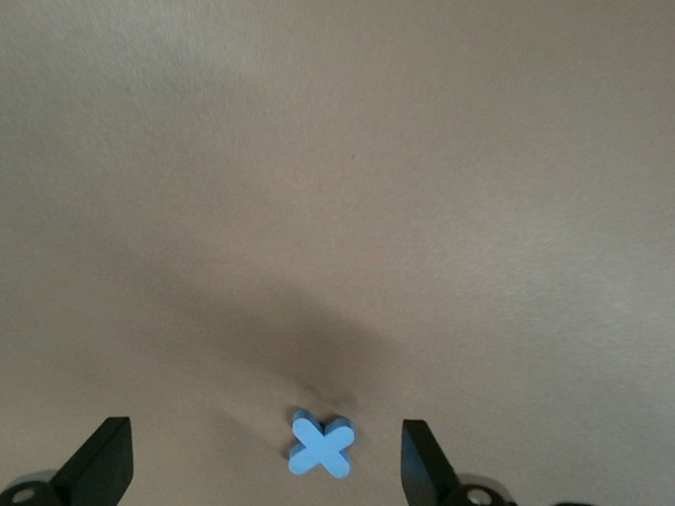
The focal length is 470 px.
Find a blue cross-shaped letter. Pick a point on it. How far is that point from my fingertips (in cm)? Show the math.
Where the fingertips would meet: at (266, 446), depth ≈ 16.4 cm
Blue cross-shaped letter: at (322, 446), depth ≈ 17.8 cm
Forward = object depth - fingertip depth = 17.8 - 16.4 = 1.4 cm
Right of the fingertips ≈ 2.1 cm
Down from the fingertips ≈ 0.5 cm
Total distance = sqrt(forward^2 + right^2 + down^2) = sqrt(1.4^2 + 2.1^2 + 0.5^2) = 2.6 cm
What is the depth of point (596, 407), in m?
0.17
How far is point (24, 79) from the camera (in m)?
0.17
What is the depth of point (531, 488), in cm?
18.2
